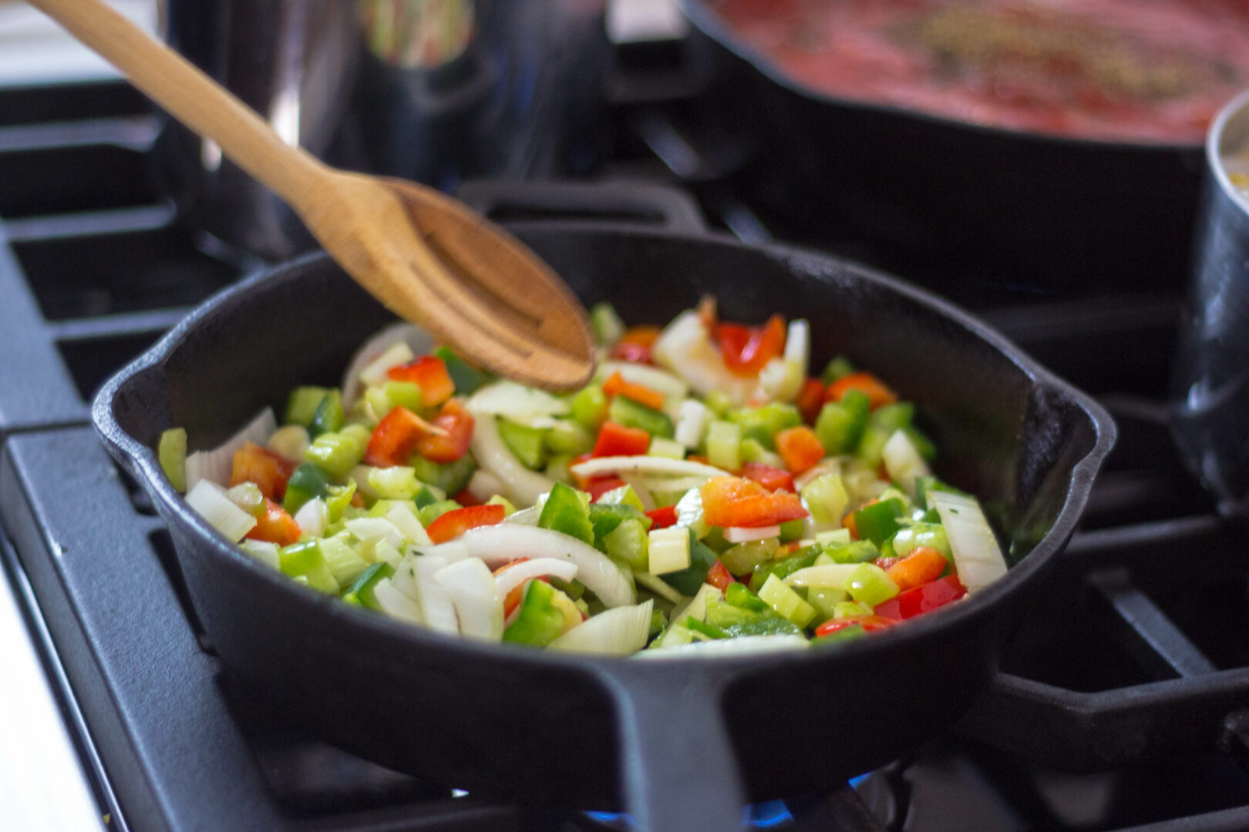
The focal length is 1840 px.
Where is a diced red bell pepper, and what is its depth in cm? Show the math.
Position in the image: (747, 504)
Edges: (702, 498), (806, 511)
Span in pixels = √((806 - 702)² + (511 - 498)²) = 105 px
Actual span ≈ 3.3 cm
Distance from the camera = focal length · actual span / span in pixels = 1840 · 3.3 / 105 = 57.8 cm
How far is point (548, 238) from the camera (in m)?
0.677
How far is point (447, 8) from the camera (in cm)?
71.8
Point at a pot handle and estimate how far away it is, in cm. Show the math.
Position in the image: (586, 202)
Edges: (456, 195), (701, 213)
Span in pixels = √((701 - 456)² + (213 - 195)²) = 246 px
Actual span ≈ 9.5 cm
Distance from the camera = focal length · actual span / span in pixels = 1840 · 9.5 / 246 = 71.1 cm
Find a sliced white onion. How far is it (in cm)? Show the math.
Position in the image: (542, 547)
Edges: (427, 547), (632, 586)
Span in pixels = √((632 - 427)² + (586 - 547)²) = 209 px
Actual span ≈ 6.2 cm
Distance from the camera = focal length · actual span / span in pixels = 1840 · 6.2 / 209 = 54.6 cm
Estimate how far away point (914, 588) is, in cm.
56.5
